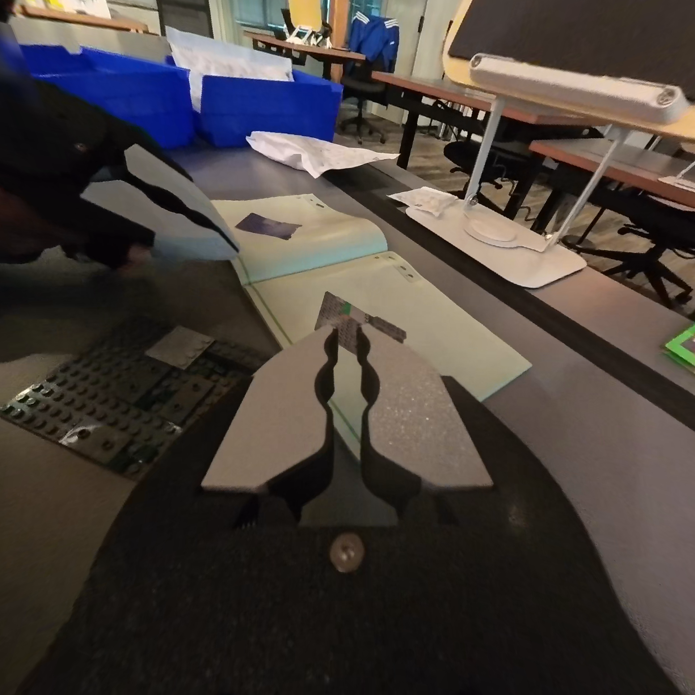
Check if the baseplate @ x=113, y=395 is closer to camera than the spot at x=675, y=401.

Yes.

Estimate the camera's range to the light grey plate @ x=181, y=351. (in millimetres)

203 mm.

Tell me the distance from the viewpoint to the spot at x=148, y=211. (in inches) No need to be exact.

8 in.

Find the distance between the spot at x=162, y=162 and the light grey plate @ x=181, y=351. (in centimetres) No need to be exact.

14 cm.

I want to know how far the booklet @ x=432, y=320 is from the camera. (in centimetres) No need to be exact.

27 cm.

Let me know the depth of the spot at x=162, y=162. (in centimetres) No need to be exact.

21 cm.

